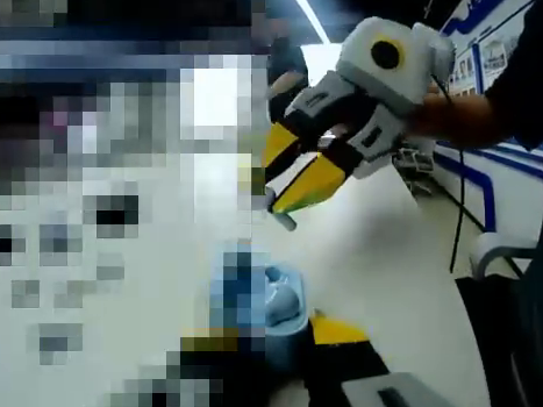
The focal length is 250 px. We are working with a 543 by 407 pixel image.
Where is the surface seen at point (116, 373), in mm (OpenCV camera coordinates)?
(-76, 84, 80)

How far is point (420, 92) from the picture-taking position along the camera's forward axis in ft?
0.462

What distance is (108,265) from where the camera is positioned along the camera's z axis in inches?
6.87

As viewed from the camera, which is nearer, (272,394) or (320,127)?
(272,394)

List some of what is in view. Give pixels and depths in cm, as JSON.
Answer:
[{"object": "light blue earbud case", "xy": [254, 297], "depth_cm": 9.4}]

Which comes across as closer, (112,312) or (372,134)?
(112,312)

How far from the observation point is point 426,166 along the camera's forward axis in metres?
2.726

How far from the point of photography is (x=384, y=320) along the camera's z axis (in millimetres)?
117

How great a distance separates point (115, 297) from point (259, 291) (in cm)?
11.6

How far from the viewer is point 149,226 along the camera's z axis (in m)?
0.259

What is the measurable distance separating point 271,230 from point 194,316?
12.8 centimetres

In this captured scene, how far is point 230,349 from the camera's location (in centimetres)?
7.5

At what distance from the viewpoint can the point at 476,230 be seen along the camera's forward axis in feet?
5.536

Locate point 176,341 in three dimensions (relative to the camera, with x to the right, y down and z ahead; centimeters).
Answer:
(-5.1, 7.3, 10.9)

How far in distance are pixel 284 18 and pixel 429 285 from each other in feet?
14.007

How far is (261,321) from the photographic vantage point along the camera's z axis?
0.085 m

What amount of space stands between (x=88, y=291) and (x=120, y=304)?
0.037 m
